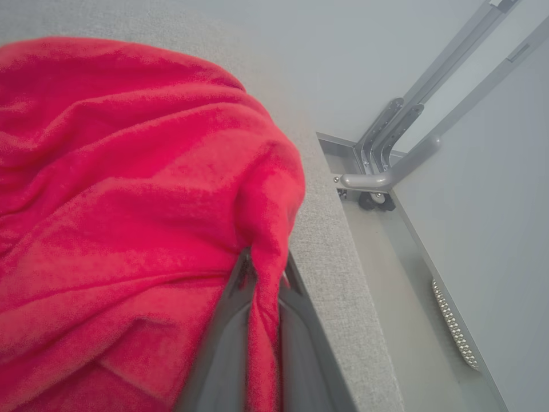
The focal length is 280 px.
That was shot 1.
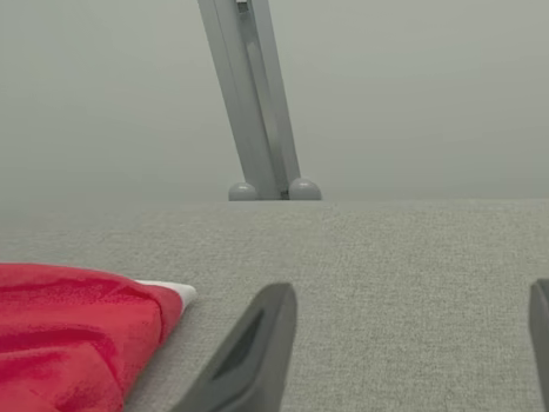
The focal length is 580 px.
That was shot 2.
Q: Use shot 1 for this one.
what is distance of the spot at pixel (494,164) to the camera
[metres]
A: 0.537
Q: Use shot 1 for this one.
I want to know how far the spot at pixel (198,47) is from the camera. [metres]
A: 0.258
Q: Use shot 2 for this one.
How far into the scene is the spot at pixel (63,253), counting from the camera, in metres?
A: 0.403
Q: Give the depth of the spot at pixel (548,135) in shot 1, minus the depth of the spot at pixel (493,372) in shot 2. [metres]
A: 0.233
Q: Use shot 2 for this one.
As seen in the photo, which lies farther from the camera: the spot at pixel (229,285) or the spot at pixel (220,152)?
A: spot at pixel (220,152)
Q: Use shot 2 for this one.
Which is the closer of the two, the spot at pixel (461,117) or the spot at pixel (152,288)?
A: spot at pixel (152,288)
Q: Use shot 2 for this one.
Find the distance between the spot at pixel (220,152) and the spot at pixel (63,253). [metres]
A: 0.366
